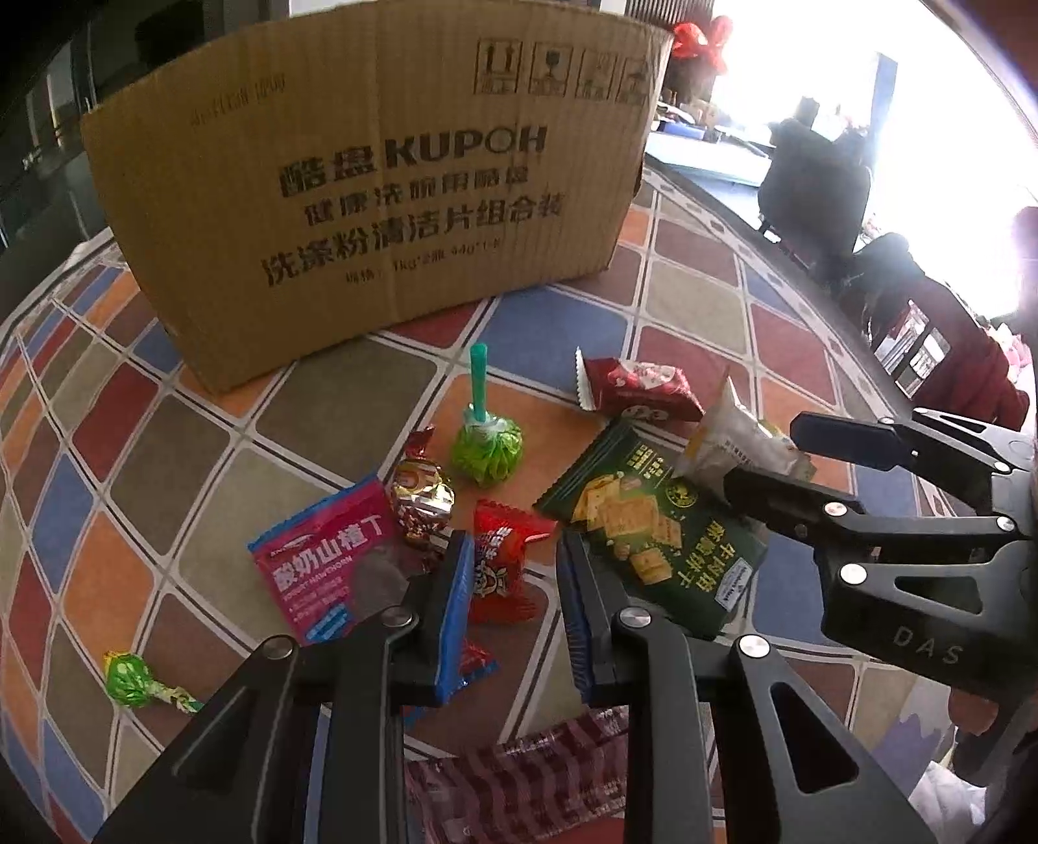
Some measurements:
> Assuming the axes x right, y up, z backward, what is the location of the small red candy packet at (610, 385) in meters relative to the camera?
0.038, 0.022, -0.154
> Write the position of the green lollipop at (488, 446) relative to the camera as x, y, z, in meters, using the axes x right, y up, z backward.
-0.008, -0.002, -0.131
